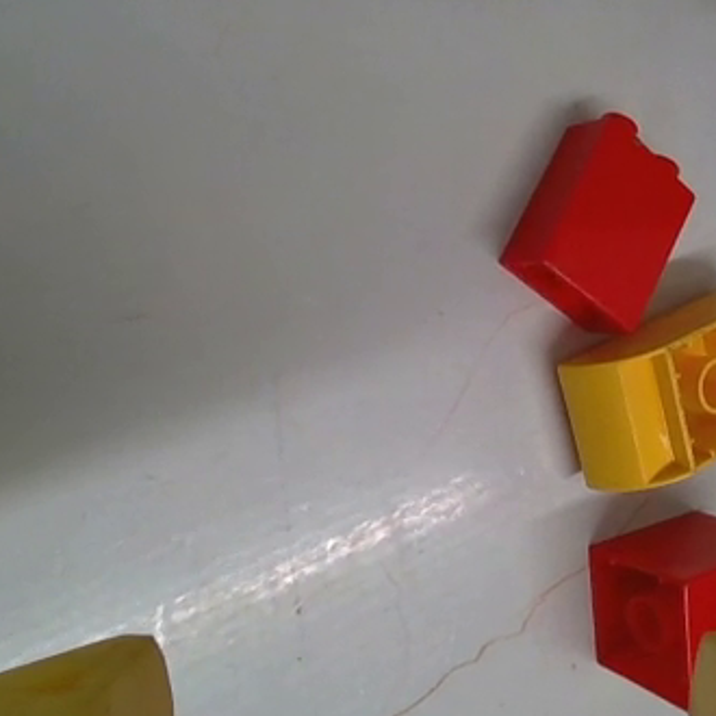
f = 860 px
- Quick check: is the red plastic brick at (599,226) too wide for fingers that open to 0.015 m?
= Yes.
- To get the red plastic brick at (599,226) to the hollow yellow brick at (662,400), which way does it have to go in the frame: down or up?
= down
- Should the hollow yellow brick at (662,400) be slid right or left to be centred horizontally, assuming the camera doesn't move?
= left
